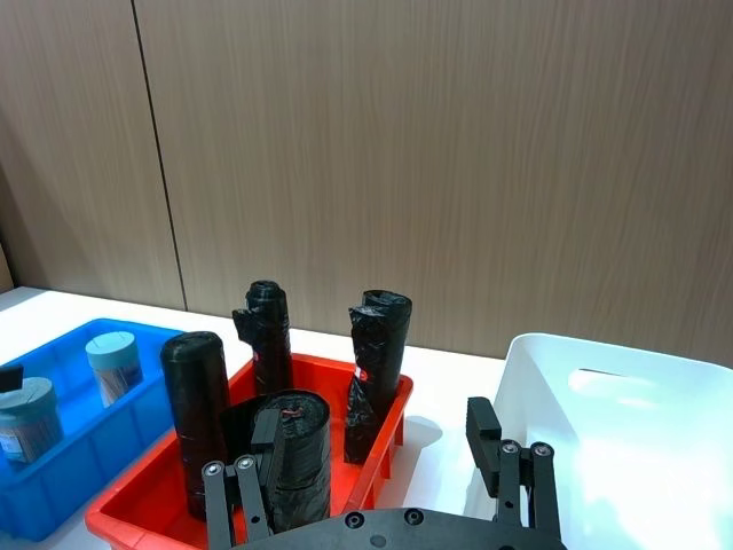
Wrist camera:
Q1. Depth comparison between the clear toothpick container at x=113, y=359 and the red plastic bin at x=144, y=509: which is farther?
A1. The clear toothpick container

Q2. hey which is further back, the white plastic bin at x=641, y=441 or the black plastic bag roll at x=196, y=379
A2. The white plastic bin

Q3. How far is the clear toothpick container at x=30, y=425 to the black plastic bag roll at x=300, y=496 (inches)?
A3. 11.9 inches

